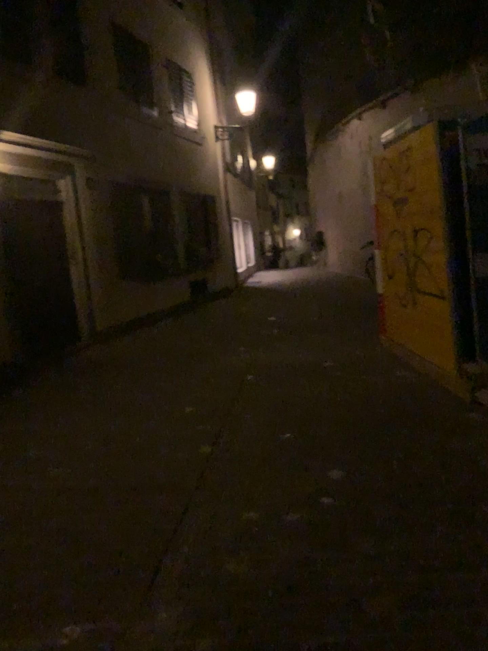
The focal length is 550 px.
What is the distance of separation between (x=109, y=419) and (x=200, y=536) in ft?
7.32

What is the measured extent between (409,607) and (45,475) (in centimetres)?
257

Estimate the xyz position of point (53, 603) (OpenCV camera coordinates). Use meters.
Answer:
(-0.83, 1.25, 2.41)

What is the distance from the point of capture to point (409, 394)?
4652mm

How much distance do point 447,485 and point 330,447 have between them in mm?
928

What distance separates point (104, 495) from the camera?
11.1 feet

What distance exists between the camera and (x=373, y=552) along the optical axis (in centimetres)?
250

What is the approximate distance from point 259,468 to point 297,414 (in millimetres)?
1053

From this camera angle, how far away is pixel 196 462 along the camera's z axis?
3777mm

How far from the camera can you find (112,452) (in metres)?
4.06

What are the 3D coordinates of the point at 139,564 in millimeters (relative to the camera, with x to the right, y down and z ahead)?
(-497, 1186, 2639)

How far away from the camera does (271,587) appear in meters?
2.34

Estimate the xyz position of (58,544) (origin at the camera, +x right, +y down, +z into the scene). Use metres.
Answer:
(-0.97, 1.19, 2.88)

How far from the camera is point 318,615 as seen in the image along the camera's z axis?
2.13 metres

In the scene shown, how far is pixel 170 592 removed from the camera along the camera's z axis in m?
2.40

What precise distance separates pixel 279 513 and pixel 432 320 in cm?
267

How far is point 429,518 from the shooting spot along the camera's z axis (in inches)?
106
